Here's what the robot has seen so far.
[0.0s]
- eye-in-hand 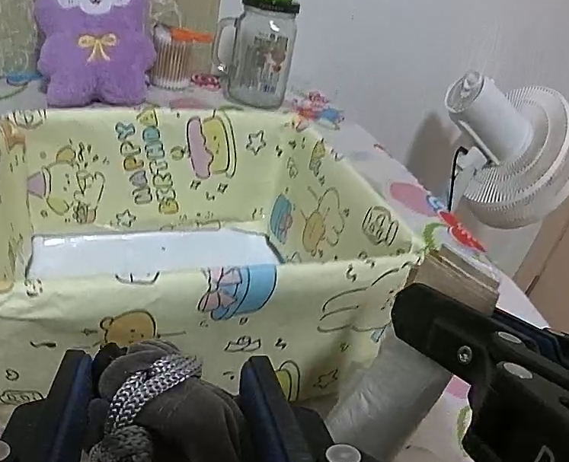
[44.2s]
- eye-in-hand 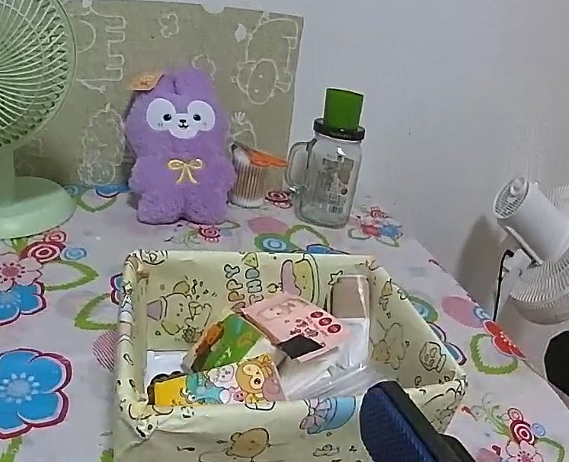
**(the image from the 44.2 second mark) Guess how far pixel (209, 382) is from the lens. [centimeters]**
24.9 cm

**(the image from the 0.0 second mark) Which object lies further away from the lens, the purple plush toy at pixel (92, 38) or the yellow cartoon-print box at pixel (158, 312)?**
the purple plush toy

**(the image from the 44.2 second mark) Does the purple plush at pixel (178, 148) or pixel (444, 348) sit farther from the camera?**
the purple plush at pixel (178, 148)

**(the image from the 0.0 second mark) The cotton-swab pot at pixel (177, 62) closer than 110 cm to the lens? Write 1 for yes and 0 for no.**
1

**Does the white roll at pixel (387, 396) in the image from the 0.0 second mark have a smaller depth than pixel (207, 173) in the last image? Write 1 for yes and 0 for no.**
1

